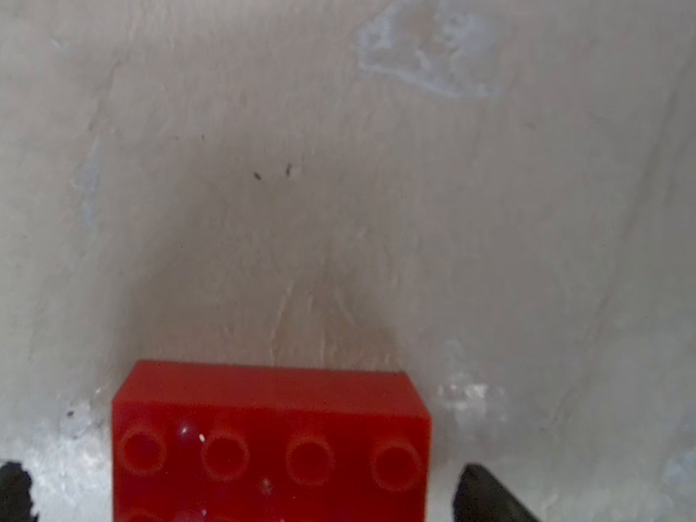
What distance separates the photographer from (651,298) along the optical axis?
0.424 ft

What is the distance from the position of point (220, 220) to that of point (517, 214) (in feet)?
0.215

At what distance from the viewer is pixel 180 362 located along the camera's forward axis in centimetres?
11.7

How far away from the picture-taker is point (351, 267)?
0.119 metres

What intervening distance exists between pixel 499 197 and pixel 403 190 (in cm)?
2.1

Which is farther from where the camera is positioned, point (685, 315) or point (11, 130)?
point (685, 315)

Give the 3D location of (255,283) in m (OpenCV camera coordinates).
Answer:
(-0.022, 0.005, 0.116)

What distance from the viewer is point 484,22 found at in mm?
113

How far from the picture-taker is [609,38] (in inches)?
4.61

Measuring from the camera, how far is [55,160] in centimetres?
10.4

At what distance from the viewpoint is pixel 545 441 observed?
132 millimetres

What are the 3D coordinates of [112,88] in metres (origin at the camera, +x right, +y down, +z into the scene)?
(-0.052, -0.036, 0.103)

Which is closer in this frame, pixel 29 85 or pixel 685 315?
pixel 29 85

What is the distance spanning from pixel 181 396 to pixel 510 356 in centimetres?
7.4

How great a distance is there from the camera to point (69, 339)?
112mm

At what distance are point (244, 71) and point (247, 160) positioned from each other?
0.018 m

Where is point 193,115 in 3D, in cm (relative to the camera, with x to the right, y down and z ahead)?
(-3.4, -3.0, 10.7)

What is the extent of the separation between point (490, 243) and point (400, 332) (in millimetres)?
27

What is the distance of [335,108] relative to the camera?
0.366 feet

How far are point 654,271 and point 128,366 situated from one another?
0.393 ft

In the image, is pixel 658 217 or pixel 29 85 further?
pixel 658 217
